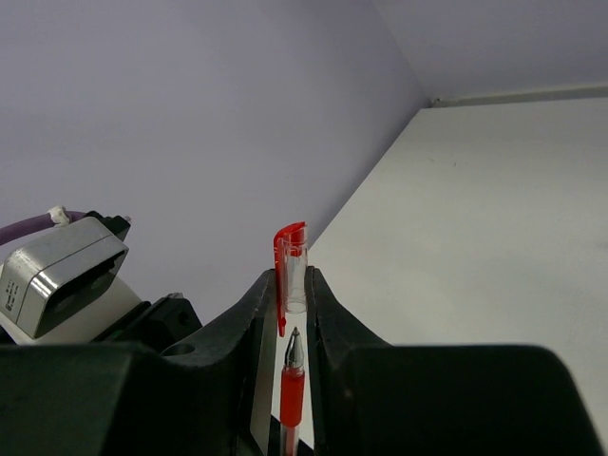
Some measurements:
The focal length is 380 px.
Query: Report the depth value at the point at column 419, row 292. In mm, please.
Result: It's roughly 490 mm from the lens.
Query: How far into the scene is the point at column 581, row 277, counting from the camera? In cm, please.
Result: Maybe 37.1 cm.
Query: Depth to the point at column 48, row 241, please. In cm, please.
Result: Close to 15.0 cm.
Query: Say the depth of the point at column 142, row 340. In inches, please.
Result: I'd estimate 7.5 in.
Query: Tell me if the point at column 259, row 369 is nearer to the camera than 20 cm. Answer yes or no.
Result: Yes
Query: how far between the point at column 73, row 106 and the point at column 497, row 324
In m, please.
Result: roughly 0.604 m
